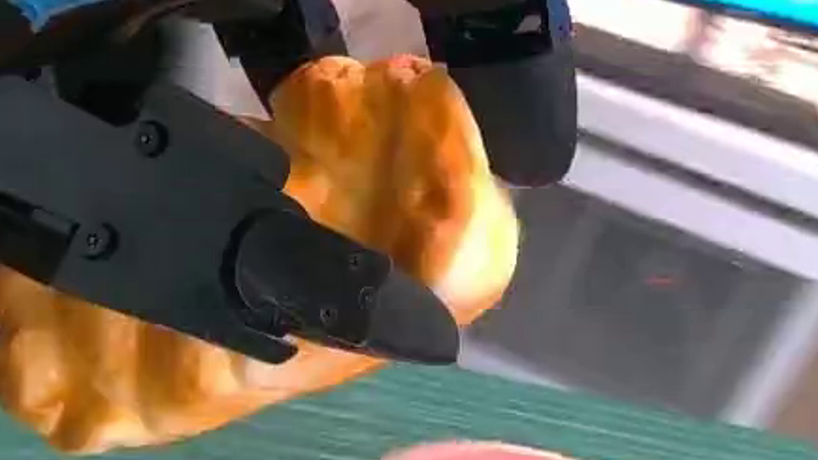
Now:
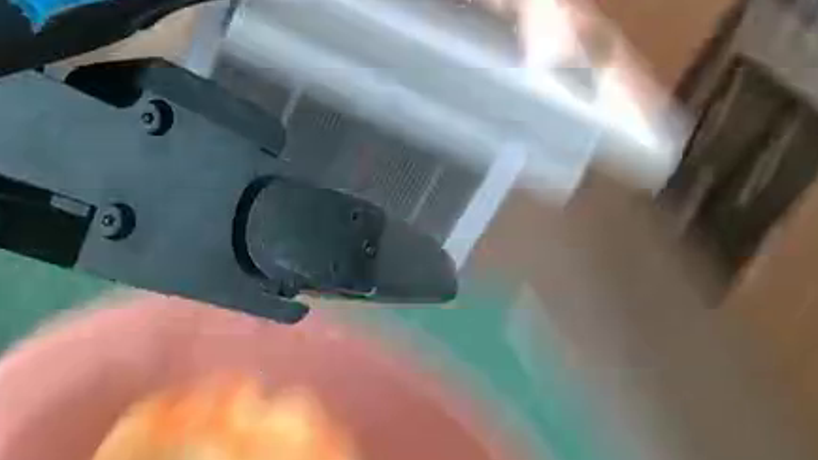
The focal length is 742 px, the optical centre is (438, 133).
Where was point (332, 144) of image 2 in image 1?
[625, 268]
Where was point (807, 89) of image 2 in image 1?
out of view
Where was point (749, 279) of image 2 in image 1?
out of view
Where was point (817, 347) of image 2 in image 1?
out of view
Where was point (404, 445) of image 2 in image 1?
out of view
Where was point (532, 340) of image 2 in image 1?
out of view
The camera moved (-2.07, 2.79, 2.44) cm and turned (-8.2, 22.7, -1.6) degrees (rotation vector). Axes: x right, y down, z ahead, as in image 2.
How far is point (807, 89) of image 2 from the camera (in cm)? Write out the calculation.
In image 1: out of view, so can't triangulate
Depth ≈ 282.5 cm
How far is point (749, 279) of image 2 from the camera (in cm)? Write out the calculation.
In image 1: out of view, so can't triangulate
Depth ≈ 271.1 cm
